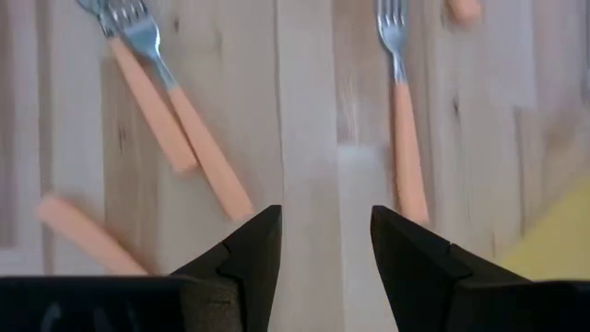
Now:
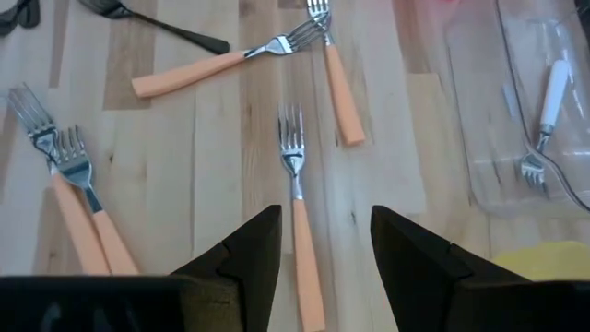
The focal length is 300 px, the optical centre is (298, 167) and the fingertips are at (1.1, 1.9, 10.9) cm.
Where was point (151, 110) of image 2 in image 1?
out of view
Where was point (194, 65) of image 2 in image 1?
out of view
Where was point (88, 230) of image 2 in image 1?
[163, 109]
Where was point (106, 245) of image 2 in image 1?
[187, 128]
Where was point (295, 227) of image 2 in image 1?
[395, 115]
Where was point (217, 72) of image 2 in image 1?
out of view
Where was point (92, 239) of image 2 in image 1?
[170, 120]
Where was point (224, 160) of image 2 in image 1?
[313, 33]
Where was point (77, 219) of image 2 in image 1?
[149, 95]
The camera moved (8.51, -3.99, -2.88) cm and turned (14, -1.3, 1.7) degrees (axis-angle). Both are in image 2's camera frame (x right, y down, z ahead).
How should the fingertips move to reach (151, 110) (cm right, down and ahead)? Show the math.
Same point in image 1: out of view, so can't triangulate
Depth by eye ≈ 29.1 cm
Right of the camera ≈ -14.4 cm
Down from the camera ≈ -5.6 cm
From the fingertips = (right, down, depth) − fingertips = (-14.4, -5.6, 29.1) − (1.1, 1.9, 10.9) = (-15.5, -7.5, 18.2) cm
Would the fingertips close on that exact spot? no
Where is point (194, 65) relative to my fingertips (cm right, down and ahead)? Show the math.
Same point in image 1: out of view, so can't triangulate
Depth by eye ≈ 29.7 cm
Right of the camera = (x − centre x) × depth ÷ focal length = (194 − 298) × 29.7 ÷ 300 = -10.3 cm
Down from the camera = (y − centre y) × depth ÷ focal length = (65 − 167) × 29.7 ÷ 300 = -10.1 cm
From the fingertips = (right, down, depth) − fingertips = (-10.3, -10.1, 29.7) − (1.1, 1.9, 10.9) = (-11.4, -12.0, 18.8) cm
Would the fingertips close on that exact spot? no
